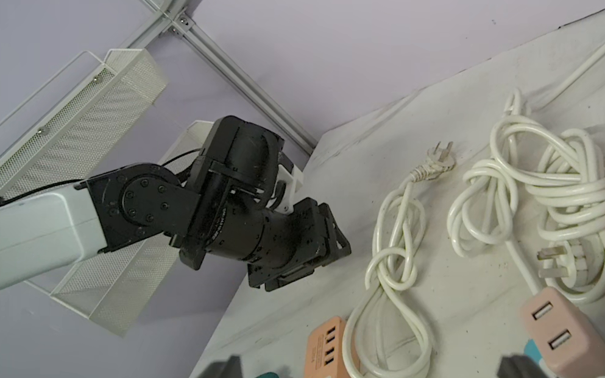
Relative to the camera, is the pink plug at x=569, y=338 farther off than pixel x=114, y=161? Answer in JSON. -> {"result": false}
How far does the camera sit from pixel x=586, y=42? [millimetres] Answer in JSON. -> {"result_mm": 420}
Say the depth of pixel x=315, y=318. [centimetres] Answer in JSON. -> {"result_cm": 53.5}
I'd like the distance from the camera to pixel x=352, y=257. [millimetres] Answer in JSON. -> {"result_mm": 551}
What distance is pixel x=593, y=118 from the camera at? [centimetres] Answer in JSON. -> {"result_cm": 35.5}
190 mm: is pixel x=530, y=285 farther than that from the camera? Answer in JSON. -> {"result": true}
